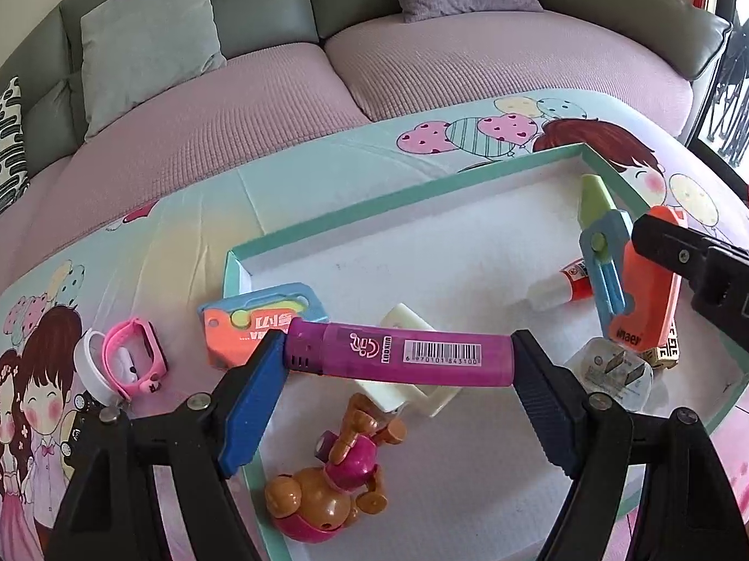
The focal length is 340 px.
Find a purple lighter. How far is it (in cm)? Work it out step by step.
Location: (400, 353)
Edge pixels: (396, 383), (400, 329)
Span in the image = √((400 − 396)² + (383 − 329)²) = 54 px
Actual span ≈ 1.8 cm
Depth = focal length × actual span ÷ span in the image = 340 × 1.8 ÷ 54 = 11.3 cm
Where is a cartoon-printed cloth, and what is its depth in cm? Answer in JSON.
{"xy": [124, 252], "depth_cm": 25.6}
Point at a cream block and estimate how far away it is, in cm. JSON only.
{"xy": [434, 402], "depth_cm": 14.1}
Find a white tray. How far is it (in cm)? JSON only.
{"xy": [397, 203], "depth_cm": 22.5}
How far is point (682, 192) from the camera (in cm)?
22.5
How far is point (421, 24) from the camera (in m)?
0.59
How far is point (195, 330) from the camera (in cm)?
20.3
